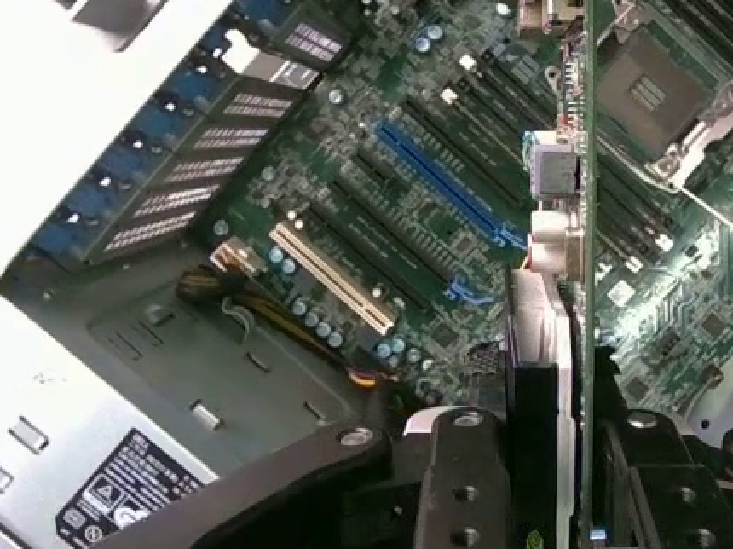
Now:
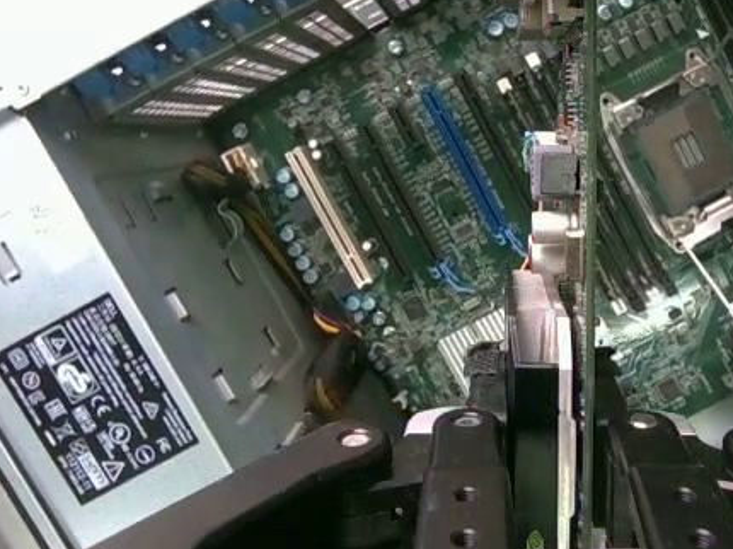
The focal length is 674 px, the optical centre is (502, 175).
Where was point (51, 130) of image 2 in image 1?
[29, 296]
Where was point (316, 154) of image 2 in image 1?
[298, 224]
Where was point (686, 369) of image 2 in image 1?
[721, 300]
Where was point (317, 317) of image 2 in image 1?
[353, 376]
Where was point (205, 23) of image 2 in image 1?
[137, 144]
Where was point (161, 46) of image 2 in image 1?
[105, 181]
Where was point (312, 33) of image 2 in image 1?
[248, 114]
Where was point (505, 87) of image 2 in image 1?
[450, 98]
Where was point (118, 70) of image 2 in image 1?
[74, 217]
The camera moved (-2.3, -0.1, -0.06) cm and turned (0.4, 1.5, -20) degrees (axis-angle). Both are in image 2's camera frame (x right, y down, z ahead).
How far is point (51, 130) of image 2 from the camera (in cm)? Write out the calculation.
Match in image 1: (29, 296)
Lens distortion: too large to triangulate
Depth by eye ≈ 24.7 cm
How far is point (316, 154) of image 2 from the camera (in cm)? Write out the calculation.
Match in image 1: (298, 224)
Lens distortion: small
Without the rotation = (298, 224) rotated by (-0.4, -1.5, 20) degrees = (274, 153)
Disparity in x = 274 - 316 = -42 px
Pixels from centre = 274 - 502 = -228 px
Depth = (focal length * move right - pixels from centre * move ahead) / disparity = (674 * (-2.3) - (-228) * (-0.06)) / (-42) = (-1550.2 - 13.68) / (-42) = -1563.88 / (-42) = 37.2 cm
